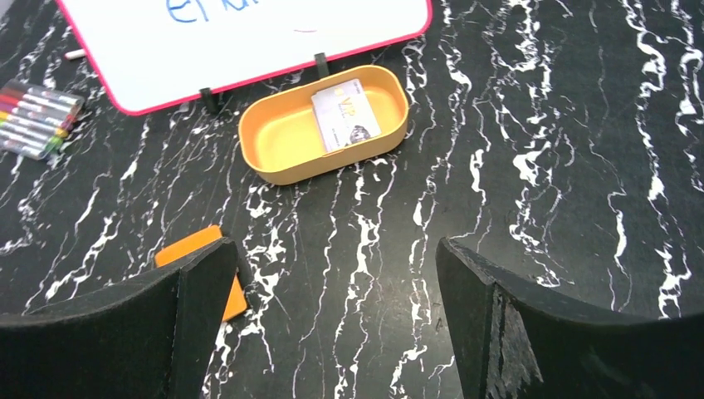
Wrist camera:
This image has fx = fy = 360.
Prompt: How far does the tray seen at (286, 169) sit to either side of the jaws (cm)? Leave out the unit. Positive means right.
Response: -6.0

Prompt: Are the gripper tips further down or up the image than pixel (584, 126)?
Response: down

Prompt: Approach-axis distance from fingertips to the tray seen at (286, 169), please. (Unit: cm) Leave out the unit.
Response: 19.4

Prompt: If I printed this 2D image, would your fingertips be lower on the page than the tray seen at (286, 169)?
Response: yes

